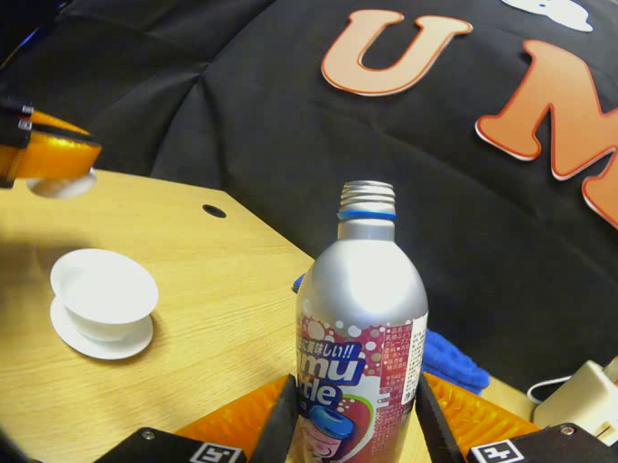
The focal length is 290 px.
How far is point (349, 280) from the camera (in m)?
0.11
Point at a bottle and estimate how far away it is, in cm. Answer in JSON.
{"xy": [360, 310], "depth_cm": 10.3}
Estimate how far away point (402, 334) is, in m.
0.11
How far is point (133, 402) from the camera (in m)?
0.13
